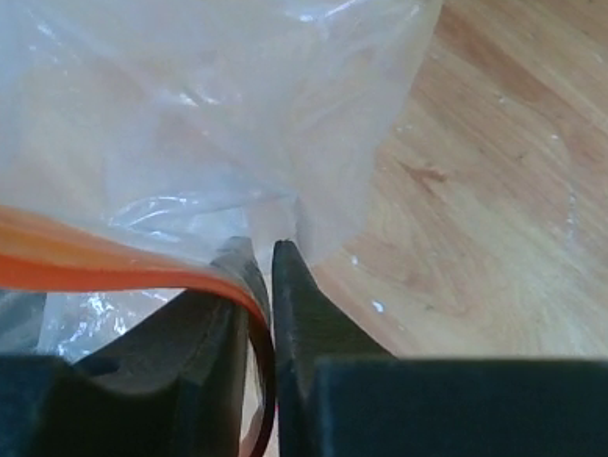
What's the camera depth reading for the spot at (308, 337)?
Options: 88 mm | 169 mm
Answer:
88 mm
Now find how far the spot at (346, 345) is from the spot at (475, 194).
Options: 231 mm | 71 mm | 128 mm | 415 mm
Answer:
231 mm
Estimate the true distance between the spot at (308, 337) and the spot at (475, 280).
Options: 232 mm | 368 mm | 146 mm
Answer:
232 mm
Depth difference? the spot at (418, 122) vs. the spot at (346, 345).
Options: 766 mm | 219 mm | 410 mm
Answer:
219 mm
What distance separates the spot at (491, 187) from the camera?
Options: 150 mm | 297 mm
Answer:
297 mm
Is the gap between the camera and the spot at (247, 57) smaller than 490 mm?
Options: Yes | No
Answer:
Yes
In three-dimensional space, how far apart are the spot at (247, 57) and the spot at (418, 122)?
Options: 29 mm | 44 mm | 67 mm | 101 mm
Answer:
101 mm
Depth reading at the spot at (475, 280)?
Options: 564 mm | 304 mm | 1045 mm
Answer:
304 mm
